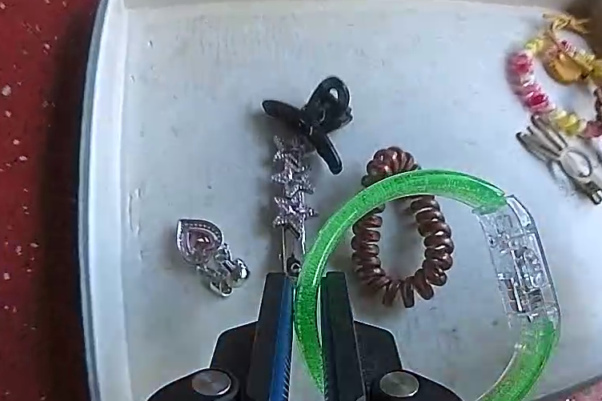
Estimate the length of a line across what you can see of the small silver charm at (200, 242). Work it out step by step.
Actual span ≈ 3.2 cm
Endpoints: (181, 219), (236, 286)
Span in pixels = √((236 − 181)² + (286 − 219)²) = 87 px
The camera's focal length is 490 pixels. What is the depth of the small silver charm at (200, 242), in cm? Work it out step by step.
Depth = focal length × actual span ÷ span in pixels = 490 × 3.2 ÷ 87 = 18.0 cm
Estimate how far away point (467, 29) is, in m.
0.250
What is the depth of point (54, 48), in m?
0.217
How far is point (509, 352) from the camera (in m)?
0.178
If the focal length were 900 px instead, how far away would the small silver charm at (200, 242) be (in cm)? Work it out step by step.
Depth = focal length × actual span ÷ span in pixels = 900 × 3.2 ÷ 87 = 33.1 cm
